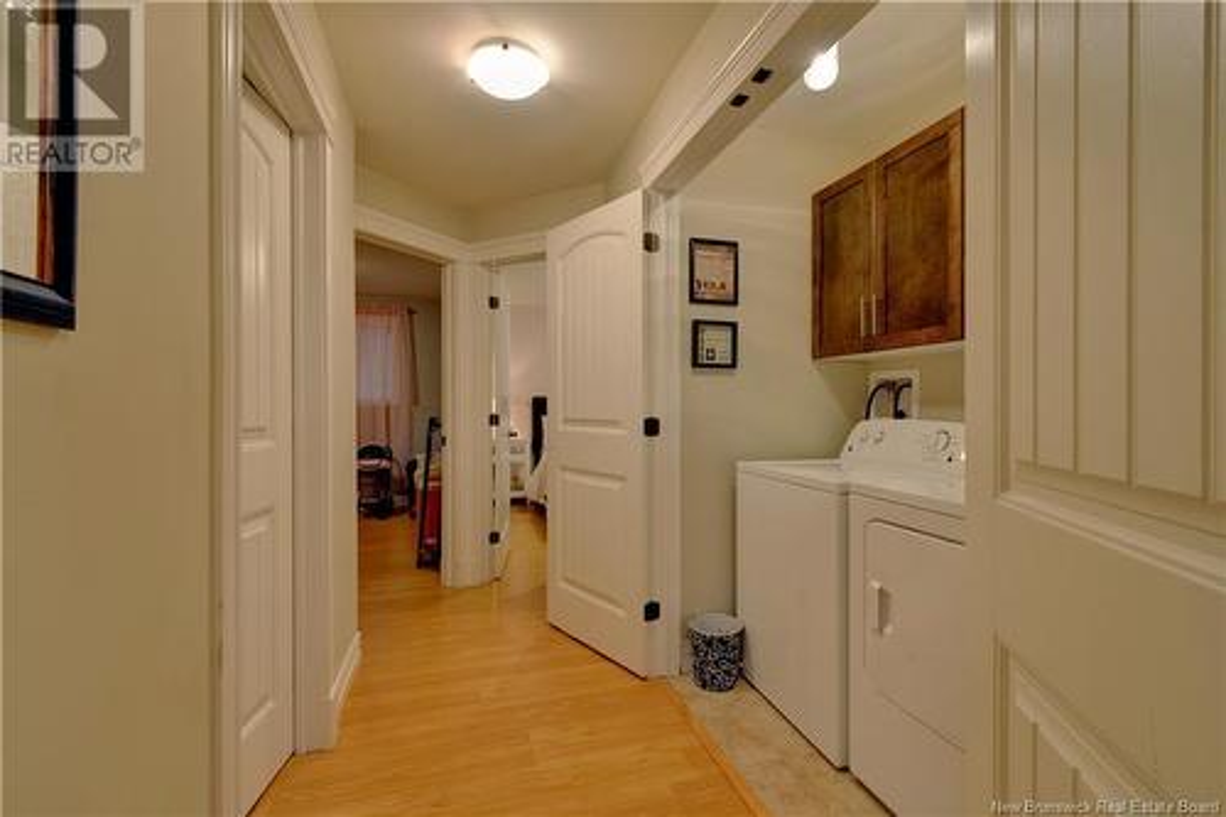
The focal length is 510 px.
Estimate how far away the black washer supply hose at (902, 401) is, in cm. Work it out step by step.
Opposite edges: (904, 378), (901, 419)
Real size: about 18.5 cm
Apparent size = sqrt((904 - 901)^2 + (419 - 378)^2) = 41 px
Depth = focal length * real size / apparent size = 510 * 18.5 / 41 = 230.1 cm
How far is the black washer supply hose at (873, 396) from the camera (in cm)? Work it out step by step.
Opposite edges: (893, 381), (863, 419)
Real size: about 23.5 cm
Apparent size = sqrt((893 - 863)^2 + (419 - 381)^2) = 48 px
Depth = focal length * real size / apparent size = 510 * 23.5 / 48 = 249.7 cm
